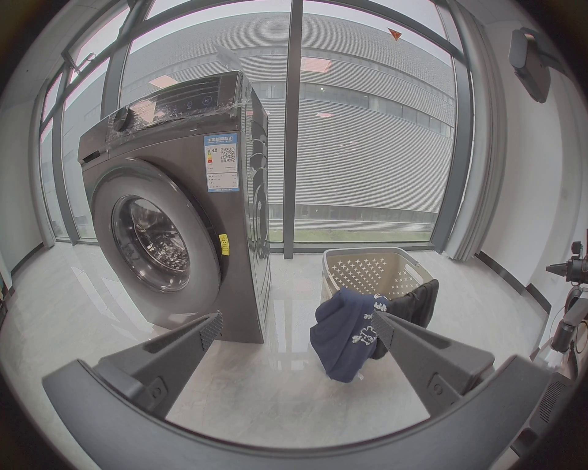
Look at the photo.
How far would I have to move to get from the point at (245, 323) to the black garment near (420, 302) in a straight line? 576 millimetres
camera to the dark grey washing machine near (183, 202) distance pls 260 millimetres
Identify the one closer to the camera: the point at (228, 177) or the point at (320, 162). the point at (228, 177)
